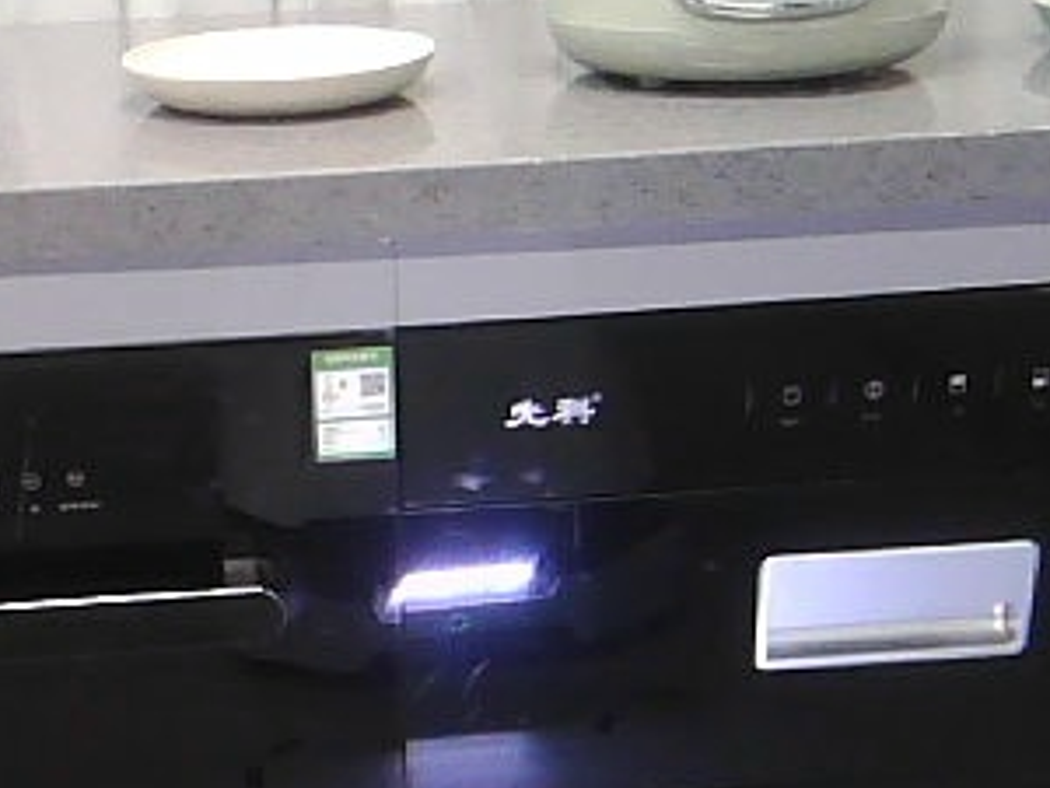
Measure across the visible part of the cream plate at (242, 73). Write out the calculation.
True size ≈ 17.3 cm
Opposite edges: (139, 80), (429, 61)
Size in the image = √((429 − 139)² + (80 − 61)²) = 291 px
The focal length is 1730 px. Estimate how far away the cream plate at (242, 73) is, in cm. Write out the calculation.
Depth = focal length × true size / size in the image = 1730 × 17.3 / 291 = 102.8 cm
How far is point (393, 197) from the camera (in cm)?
90.2
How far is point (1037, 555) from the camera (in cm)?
102.3
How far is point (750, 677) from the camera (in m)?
1.045
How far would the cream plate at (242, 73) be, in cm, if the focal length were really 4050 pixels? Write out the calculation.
Depth = focal length × true size / size in the image = 4050 × 17.3 / 291 = 240.8 cm
